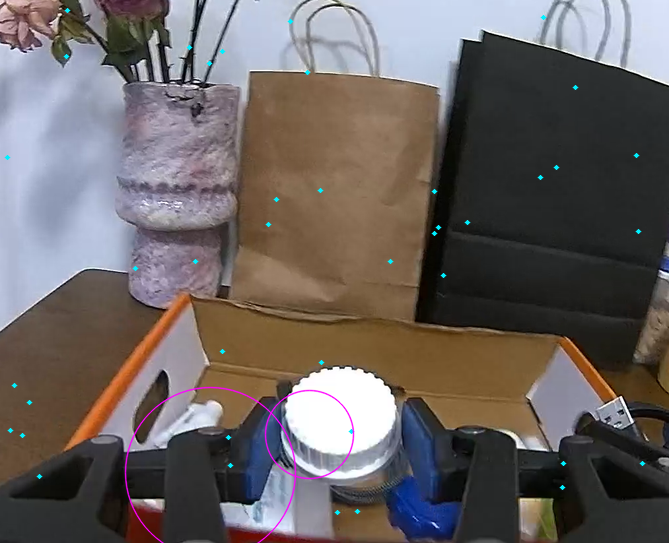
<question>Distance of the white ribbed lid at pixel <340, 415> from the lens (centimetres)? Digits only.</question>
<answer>14.5</answer>
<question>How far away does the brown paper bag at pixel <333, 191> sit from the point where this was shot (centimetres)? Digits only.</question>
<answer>50.9</answer>
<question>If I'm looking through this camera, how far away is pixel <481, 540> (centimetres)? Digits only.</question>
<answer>6.2</answer>
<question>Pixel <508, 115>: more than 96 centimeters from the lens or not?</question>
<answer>no</answer>
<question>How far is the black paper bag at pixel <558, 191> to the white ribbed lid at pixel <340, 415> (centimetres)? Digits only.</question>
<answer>39.4</answer>
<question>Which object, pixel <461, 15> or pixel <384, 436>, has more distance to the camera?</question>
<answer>pixel <461, 15></answer>
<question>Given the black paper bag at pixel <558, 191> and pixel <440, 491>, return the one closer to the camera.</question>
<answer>pixel <440, 491></answer>
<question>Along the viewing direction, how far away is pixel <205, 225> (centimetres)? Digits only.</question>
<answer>48.7</answer>
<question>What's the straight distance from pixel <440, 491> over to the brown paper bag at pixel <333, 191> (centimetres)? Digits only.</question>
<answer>43.1</answer>
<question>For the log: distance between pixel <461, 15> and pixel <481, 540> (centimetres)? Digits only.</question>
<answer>56.1</answer>
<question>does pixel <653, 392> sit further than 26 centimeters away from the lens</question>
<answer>yes</answer>
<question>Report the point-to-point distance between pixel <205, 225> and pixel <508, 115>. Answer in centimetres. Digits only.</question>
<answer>31.7</answer>
